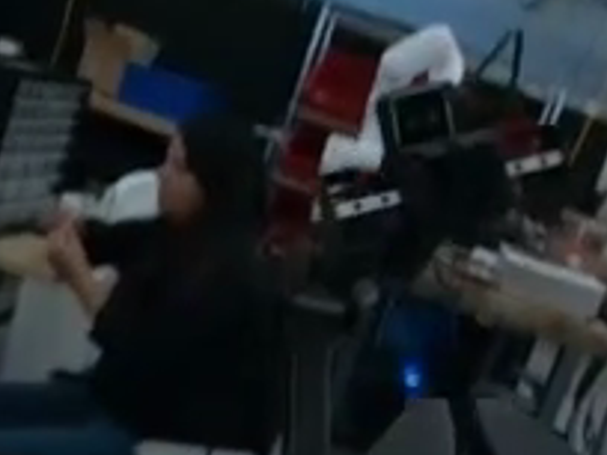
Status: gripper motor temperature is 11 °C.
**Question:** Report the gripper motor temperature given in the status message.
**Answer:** 11 °C

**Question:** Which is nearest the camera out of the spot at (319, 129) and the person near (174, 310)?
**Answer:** the person near (174, 310)

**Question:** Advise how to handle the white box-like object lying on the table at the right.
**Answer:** Grip opposite sides and lift gently.

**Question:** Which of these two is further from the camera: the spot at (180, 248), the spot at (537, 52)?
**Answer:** the spot at (537, 52)

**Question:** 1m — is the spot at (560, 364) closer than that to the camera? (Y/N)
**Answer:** N

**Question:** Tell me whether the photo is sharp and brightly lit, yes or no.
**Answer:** No, it is blurry and dim.

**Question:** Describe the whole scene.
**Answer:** A blurry, dim view of a cluttered workspace shows someone with long dark hair and dark clothing sitting on the left, hands raised in front. Behind are red containers on a rack, a white bag-like item and some dark equipment. A table with assorted items stands on the right, and a small blue light glows near the bottom.

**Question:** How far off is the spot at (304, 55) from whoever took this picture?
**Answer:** 4.61m

